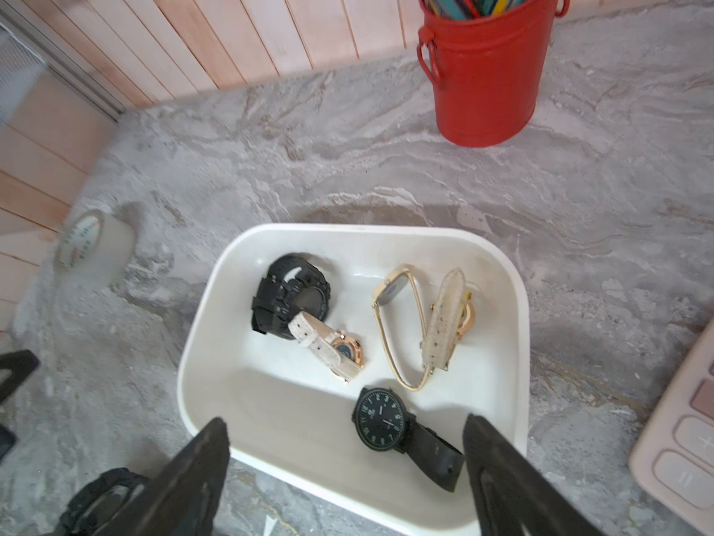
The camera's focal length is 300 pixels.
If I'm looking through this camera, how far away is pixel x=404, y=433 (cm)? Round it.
Roughly 22 cm.

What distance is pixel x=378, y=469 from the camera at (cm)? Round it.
Looks like 22 cm.

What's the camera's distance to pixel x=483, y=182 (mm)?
About 283 mm from the camera.

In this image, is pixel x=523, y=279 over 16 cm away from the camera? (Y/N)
Y

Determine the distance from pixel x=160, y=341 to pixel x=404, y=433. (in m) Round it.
They're about 0.31 m apart.

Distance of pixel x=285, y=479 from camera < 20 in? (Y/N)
Y

